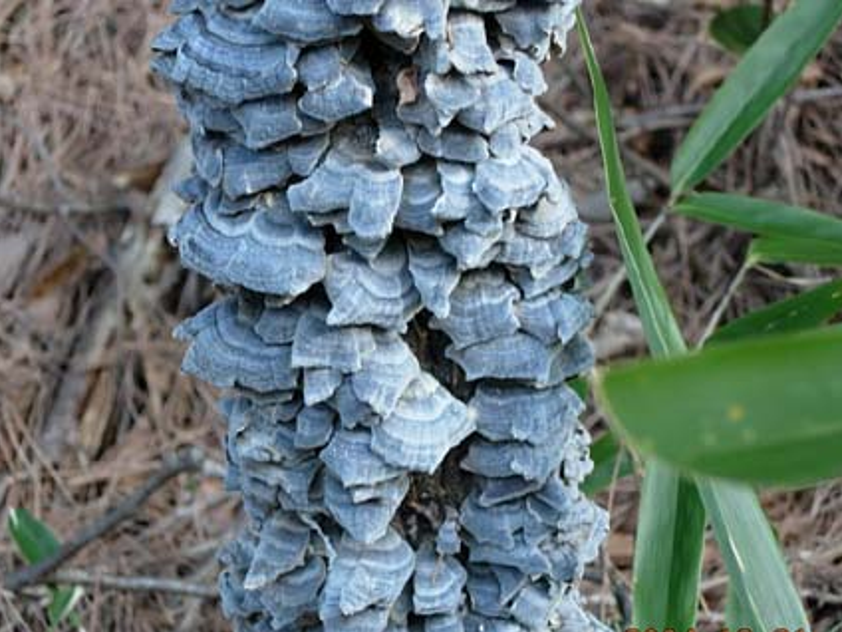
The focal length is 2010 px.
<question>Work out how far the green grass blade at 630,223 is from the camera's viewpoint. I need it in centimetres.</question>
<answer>Around 64 centimetres.</answer>
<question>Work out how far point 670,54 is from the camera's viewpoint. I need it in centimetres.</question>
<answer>Around 113 centimetres.</answer>
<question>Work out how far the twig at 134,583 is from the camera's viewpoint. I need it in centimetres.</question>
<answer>Around 84 centimetres.</answer>
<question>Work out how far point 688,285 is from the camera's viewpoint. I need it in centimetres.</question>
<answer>Around 104 centimetres.</answer>
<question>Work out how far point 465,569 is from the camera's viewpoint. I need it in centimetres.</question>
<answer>Around 65 centimetres.</answer>
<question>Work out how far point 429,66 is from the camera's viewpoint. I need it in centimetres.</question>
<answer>Around 58 centimetres.</answer>
